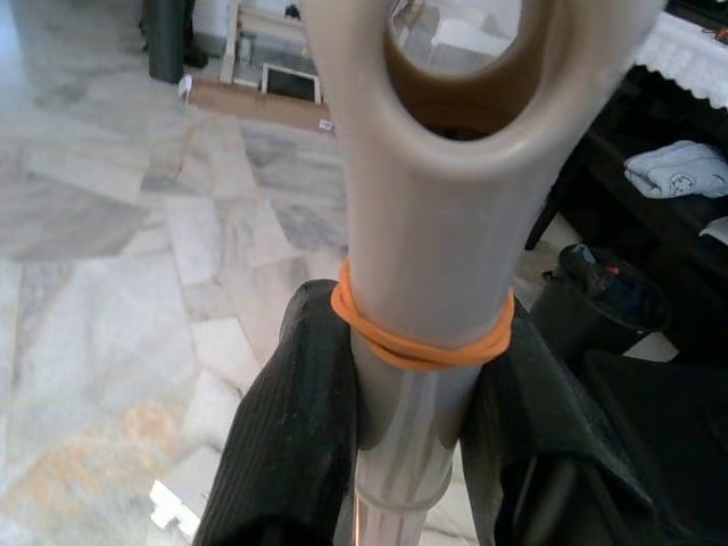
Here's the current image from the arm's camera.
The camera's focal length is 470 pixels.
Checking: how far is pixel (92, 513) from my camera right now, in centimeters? 73.3 centimeters
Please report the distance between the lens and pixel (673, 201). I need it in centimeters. 116.2 centimeters
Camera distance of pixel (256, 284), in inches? 46.6 inches
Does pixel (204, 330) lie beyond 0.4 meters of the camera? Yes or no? yes
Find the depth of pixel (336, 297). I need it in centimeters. 6.7 centimeters
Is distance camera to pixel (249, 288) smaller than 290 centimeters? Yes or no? yes
